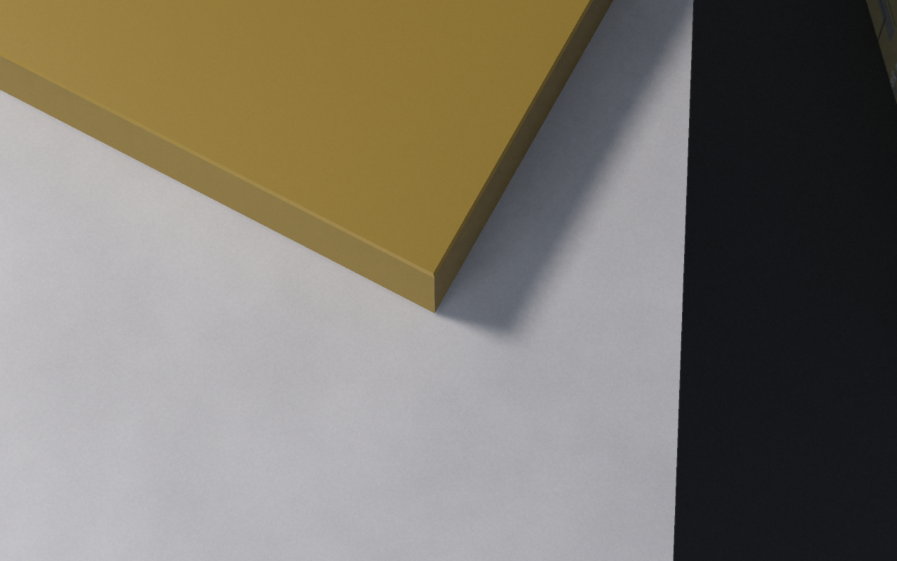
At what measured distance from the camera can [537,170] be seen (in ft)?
2.918

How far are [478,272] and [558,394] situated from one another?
0.043m

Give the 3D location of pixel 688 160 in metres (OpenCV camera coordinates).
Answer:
(0.103, -0.051, 1.312)

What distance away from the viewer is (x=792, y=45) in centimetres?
133.0

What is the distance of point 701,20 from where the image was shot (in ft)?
4.375

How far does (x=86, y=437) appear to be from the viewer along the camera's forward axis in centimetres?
86.3

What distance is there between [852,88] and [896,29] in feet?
0.138

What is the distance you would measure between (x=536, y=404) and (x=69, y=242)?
0.143 meters

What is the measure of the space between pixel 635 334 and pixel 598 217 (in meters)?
0.037

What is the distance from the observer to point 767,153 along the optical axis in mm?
1314

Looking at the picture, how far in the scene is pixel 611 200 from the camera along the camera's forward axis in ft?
2.908

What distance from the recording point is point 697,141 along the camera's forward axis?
1.315 metres

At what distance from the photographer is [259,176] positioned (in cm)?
85.4

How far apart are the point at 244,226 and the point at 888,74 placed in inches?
20.14

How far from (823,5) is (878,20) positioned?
1.09 inches

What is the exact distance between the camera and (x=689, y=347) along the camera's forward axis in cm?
128.5

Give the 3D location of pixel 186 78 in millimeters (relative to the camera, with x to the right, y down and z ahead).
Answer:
(-74, -57, 863)

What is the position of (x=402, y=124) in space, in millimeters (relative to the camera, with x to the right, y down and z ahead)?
(-13, -44, 859)
